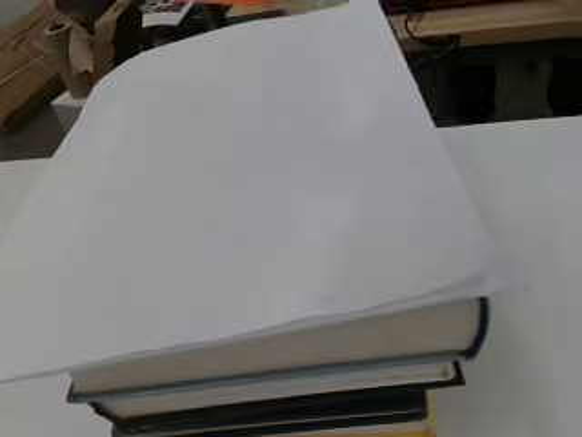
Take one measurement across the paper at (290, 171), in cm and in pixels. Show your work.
Actual size ≈ 21.5 cm
Endpoints: (16, 222), (440, 144)
Size in pixels = √((440 − 16)² + (222 − 144)²) = 431 px
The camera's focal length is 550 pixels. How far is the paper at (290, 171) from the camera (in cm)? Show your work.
Depth = focal length × actual size / size in pixels = 550 × 21.5 / 431 = 27.4 cm
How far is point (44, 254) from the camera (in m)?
0.262
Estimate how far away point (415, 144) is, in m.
0.257
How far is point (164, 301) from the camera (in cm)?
22.2
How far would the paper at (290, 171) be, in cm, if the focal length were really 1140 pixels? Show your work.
Depth = focal length × actual size / size in pixels = 1140 × 21.5 / 431 = 56.9 cm
